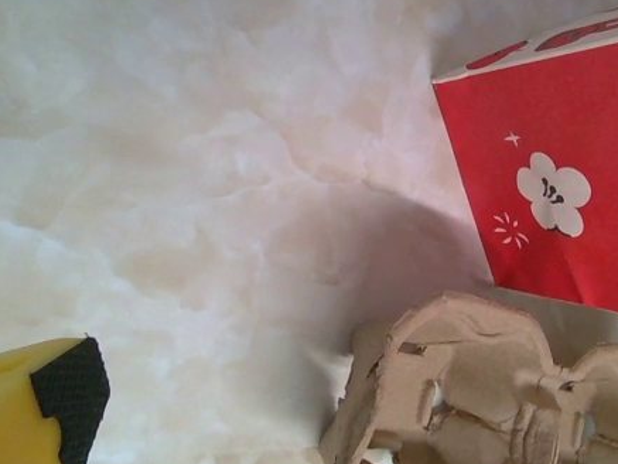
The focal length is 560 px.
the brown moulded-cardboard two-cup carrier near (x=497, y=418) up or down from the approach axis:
down
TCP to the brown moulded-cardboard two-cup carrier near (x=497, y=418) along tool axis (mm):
103
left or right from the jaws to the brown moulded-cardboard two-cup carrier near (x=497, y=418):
right
